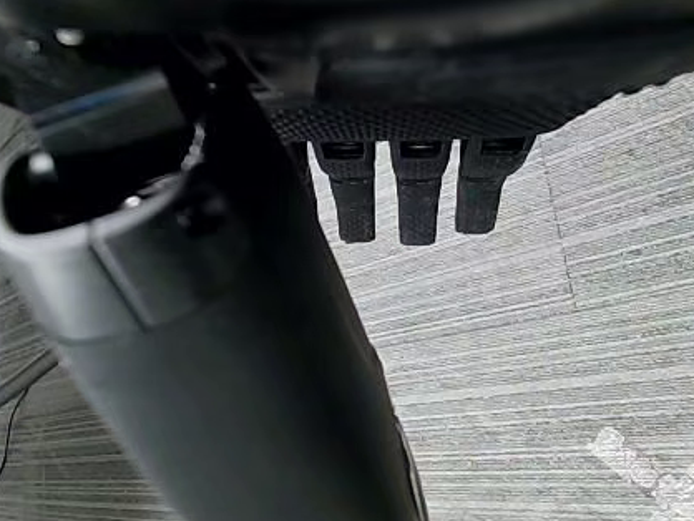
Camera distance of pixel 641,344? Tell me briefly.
Roughly 53.8 centimetres.
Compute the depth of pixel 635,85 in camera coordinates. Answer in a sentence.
Its depth is about 6.1 centimetres.
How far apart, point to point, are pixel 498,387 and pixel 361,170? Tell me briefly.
Close to 57.6 centimetres.
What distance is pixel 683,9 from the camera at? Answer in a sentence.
The camera is 4.7 centimetres from pixel 683,9.
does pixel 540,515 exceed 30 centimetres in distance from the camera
yes
